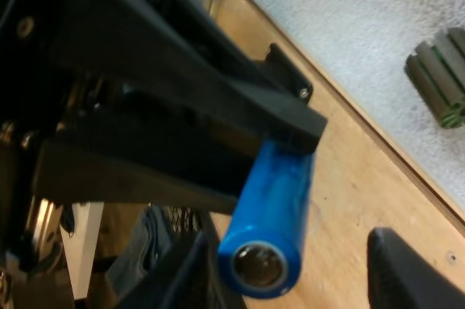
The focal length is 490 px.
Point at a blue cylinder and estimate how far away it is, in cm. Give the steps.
Pixel: (260, 249)
Edge pixels: (235, 211), (305, 232)
Size in pixels = √((305 − 235)² + (232 − 211)²) = 73 px
True size ≈ 1.6 cm
Distance from the camera = focal length × true size ÷ size in pixels = 490 × 1.6 ÷ 73 = 10.7 cm
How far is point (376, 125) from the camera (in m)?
0.353
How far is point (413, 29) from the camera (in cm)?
32.1
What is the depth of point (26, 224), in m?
0.175
